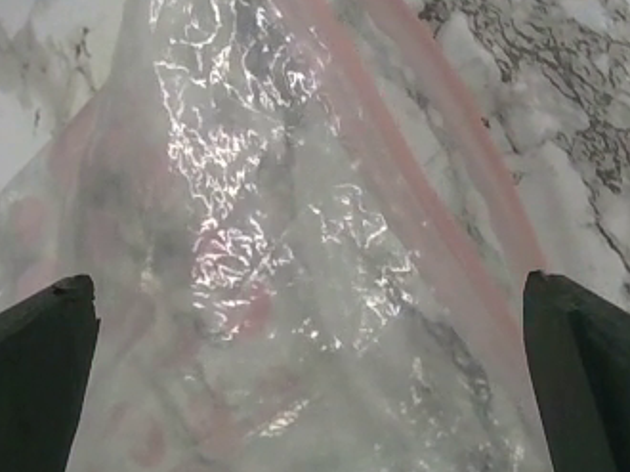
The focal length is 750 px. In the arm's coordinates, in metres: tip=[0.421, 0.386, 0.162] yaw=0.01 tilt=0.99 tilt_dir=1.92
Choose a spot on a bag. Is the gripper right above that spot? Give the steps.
Bag: pixel (308, 352)
Where the gripper would land: (503, 261)
Gap right in the image ≈ -0.084 m
Gap up in the image ≈ -0.039 m
Image right, in the arm's axes = (cos(yaw), sin(yaw)) = (cos(0.01), sin(0.01)) = (1.000, 0.010)
Image up, in the arm's axes = (-sin(yaw), cos(yaw)) = (-0.010, 1.000)
Move = gap right × image right + gap up × image up = -0.084 × (1.000, 0.010) + (-0.039) × (-0.010, 1.000) = (-0.084, -0.040) m
Goal = tip + move = (0.421, 0.386) + (-0.084, -0.040) = (0.337, 0.346) m
Distance to move = √((-0.084)² + (-0.040)²) = 0.093 m
Lined up (within 0.02 m)? 0.093 ≥ 0.02, so no
